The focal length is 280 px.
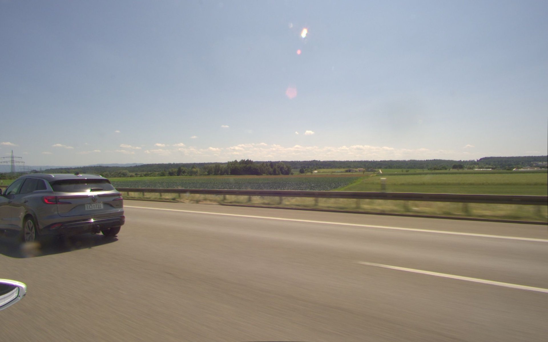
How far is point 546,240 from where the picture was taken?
6689 millimetres

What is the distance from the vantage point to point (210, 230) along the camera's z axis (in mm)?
8033

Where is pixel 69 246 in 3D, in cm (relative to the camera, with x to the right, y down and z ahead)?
(-373, 123, 511)

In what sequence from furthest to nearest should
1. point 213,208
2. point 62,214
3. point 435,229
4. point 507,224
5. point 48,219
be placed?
point 213,208 > point 507,224 > point 435,229 > point 48,219 > point 62,214

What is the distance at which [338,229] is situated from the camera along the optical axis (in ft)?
26.8

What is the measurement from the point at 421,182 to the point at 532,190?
2116 cm

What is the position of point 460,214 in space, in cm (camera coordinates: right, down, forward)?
(669, 134, 1010)

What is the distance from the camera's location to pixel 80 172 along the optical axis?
6461 mm

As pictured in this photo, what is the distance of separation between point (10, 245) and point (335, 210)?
10507 mm

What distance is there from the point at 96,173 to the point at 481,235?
9.35 meters

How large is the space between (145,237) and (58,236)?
1744 mm

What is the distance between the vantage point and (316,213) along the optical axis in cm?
1193

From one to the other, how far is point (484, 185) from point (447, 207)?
54.3 metres

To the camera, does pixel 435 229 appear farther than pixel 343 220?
No

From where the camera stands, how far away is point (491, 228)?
8310 millimetres

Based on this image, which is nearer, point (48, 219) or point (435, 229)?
point (48, 219)

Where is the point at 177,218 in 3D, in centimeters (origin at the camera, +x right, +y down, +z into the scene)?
(-366, 155, 1063)

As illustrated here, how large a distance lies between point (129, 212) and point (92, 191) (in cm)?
80

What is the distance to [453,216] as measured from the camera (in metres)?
9.95

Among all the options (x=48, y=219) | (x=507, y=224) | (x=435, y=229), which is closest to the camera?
(x=48, y=219)

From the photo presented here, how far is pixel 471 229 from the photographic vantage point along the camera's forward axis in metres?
8.14

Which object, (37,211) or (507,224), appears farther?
(507,224)

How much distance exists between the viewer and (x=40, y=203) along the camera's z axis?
5823mm
